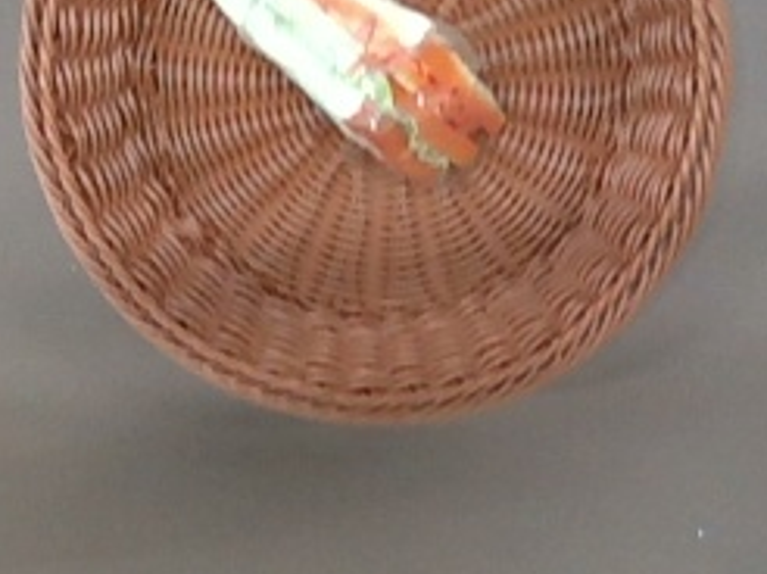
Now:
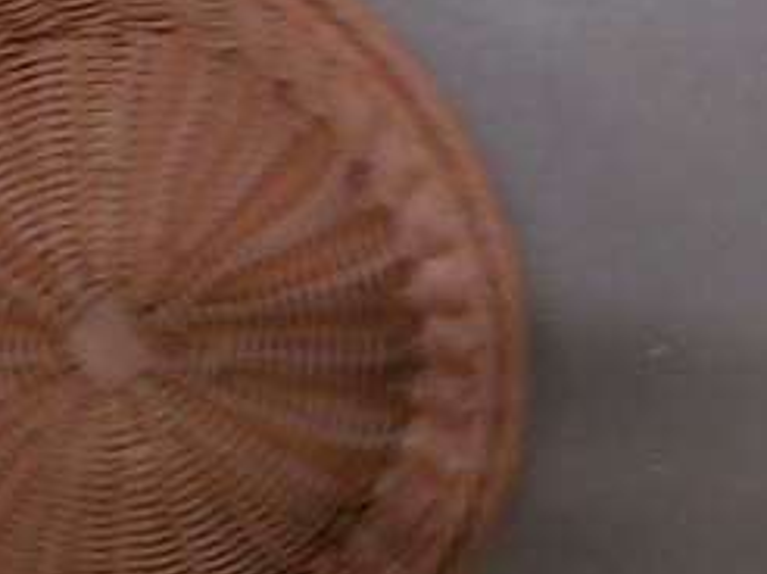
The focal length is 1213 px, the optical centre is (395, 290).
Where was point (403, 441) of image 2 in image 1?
[629, 89]
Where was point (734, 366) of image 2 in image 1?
out of view
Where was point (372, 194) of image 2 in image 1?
out of view
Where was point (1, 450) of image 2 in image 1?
[313, 194]
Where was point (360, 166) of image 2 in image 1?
out of view
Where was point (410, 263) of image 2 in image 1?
out of view
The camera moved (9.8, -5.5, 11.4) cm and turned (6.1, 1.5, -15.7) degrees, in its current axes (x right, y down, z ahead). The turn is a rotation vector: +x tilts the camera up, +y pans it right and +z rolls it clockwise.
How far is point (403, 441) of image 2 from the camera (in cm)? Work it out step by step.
Same point in image 1: (629, 89)
Lens distortion: small
With the camera's turn undone = (629, 89) rotated by (-6.1, -1.5, 15.7) degrees = (622, 284)
Parallax in x = 622 - 403 = 219 px
Pixels from centre = 622 - 395 = 227 px
Depth = (focal length * move right - pixels from centre * move ahead) / parallax = (1213 * 9.8 - 227 * 11.4) / 219 = (11887.4 - 2587.8) / 219 = 9299.6 / 219 = 42.5 cm
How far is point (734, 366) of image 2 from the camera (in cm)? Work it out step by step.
Same point in image 1: out of view, so can't triangulate
Depth by eye ≈ 43.2 cm
